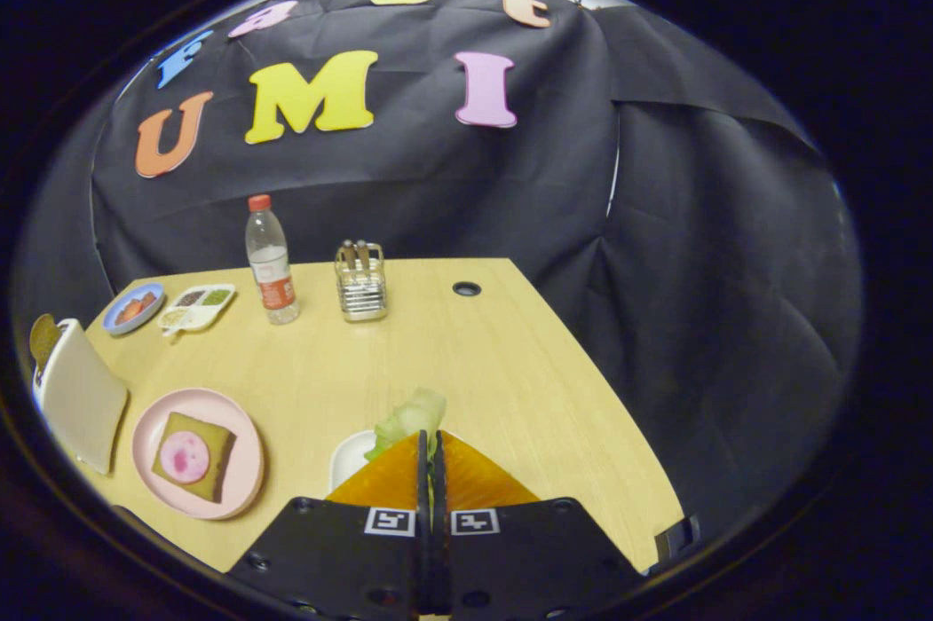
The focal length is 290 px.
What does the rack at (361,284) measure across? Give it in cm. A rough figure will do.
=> 8 centimeters.
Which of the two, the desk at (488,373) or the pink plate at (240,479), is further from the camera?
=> The desk.
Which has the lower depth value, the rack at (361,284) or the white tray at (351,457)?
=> The white tray.
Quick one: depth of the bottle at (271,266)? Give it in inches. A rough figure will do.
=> 14 inches.
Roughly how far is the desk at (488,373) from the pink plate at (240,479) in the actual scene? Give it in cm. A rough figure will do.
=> 34 centimeters.
